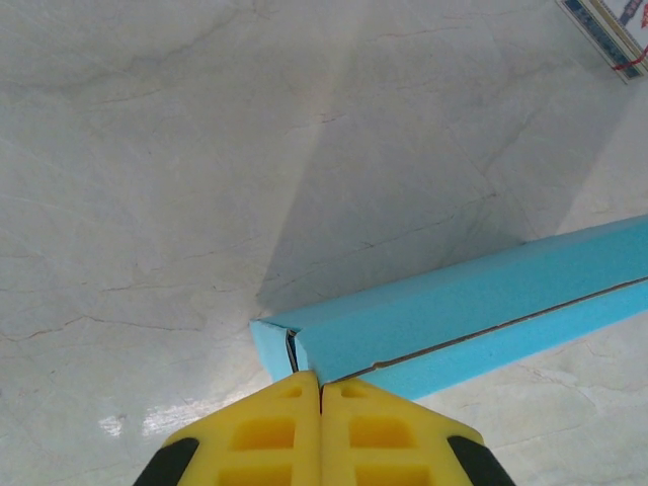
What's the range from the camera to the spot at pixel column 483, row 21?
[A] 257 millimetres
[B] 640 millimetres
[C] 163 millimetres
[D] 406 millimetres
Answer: A
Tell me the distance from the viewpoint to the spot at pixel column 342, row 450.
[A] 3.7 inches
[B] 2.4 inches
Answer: B
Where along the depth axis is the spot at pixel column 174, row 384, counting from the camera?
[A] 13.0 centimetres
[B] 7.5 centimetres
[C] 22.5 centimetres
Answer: C
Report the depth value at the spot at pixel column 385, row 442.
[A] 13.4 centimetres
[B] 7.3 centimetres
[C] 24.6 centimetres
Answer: B
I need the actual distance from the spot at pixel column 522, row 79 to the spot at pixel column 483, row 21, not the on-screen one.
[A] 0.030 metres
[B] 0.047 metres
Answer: B
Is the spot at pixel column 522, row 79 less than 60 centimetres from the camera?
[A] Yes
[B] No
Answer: A
